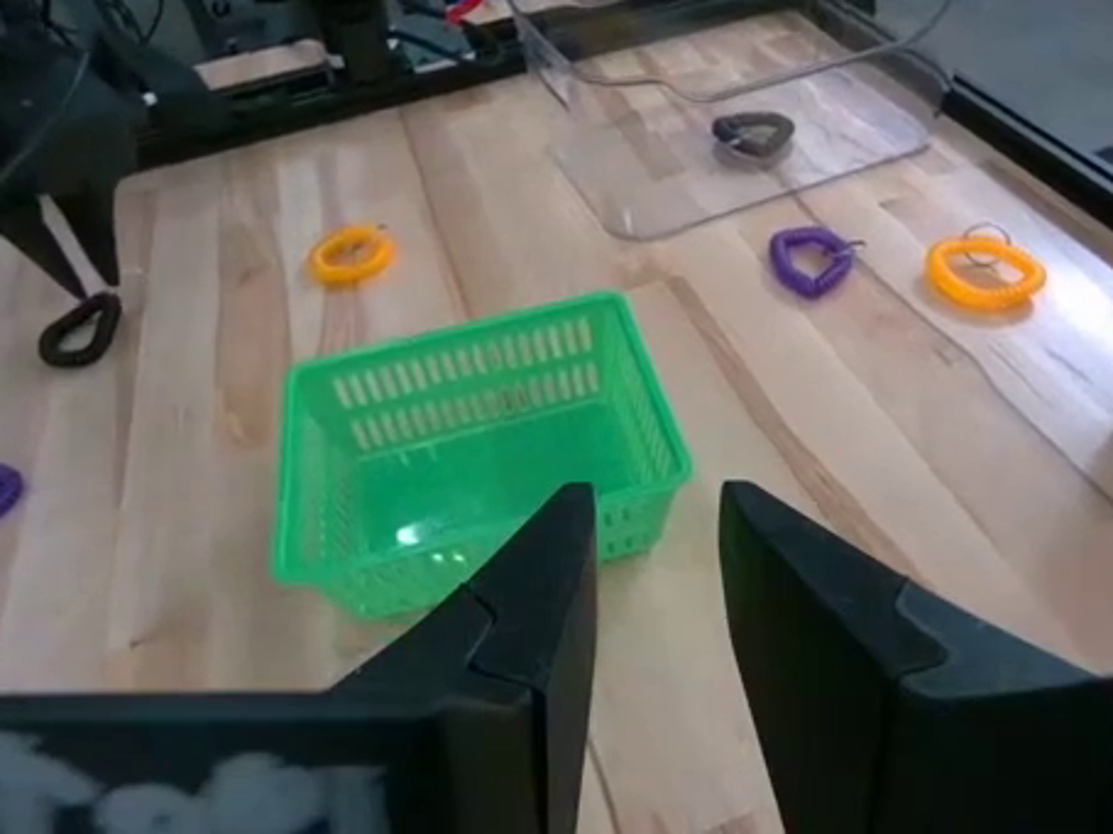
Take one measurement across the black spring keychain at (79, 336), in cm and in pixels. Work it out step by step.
Physical size: about 5.5 cm
Endpoints: (51, 365), (118, 298)
Size in the image = sqrt((118 - 51)^2 + (365 - 298)^2) = 95 px
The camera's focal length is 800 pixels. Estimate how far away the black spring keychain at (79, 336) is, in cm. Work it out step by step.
Distance = focal length * physical size / size in the image = 800 * 5.5 / 95 = 46.3 cm
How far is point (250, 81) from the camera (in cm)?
65.7
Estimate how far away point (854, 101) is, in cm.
47.1
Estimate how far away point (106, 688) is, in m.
0.311
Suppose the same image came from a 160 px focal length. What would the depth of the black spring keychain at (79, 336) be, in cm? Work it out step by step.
Distance = focal length * physical size / size in the image = 160 * 5.5 / 95 = 9.3 cm
